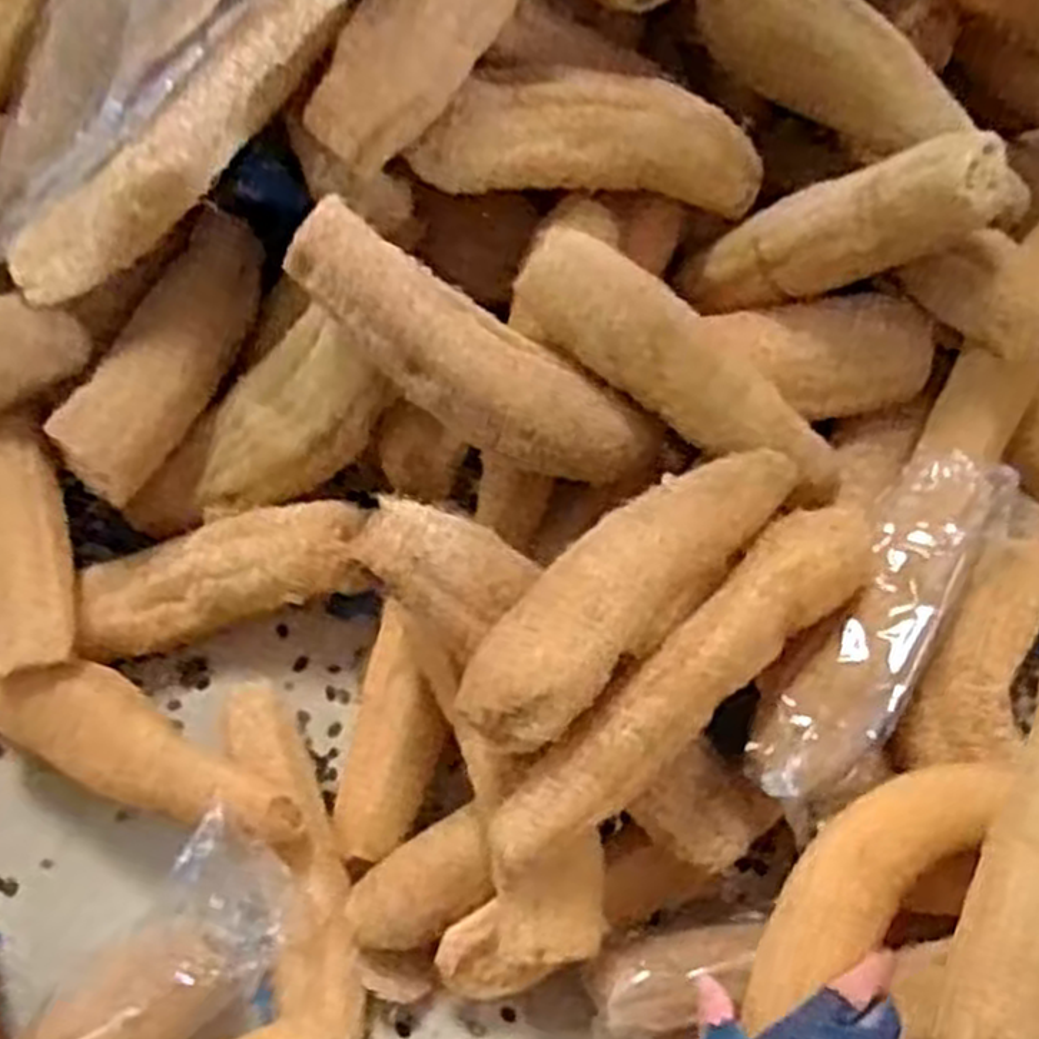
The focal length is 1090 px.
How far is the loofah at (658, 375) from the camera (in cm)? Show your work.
Endpoints: (526, 259), (836, 474)
True size ≈ 23.7 cm
Size in pixels = sqrt((836 - 526)^2 + (474 - 259)^2) = 377 px
Depth = focal length * true size / size in pixels = 1090 * 23.7 / 377 = 68.5 cm
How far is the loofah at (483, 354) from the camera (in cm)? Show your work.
Endpoints: (290, 245), (628, 484)
True size ≈ 24.8 cm
Size in pixels = sqrt((628 - 290)^2 + (484 - 245)^2) = 414 px
Depth = focal length * true size / size in pixels = 1090 * 24.8 / 414 = 65.3 cm
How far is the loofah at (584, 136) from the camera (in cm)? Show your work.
Endpoints: (419, 140), (763, 172)
True size ≈ 22.2 cm
Size in pixels = sqrt((763 - 419)^2 + (172 - 140)^2) = 345 px
Depth = focal length * true size / size in pixels = 1090 * 22.2 / 345 = 70.1 cm
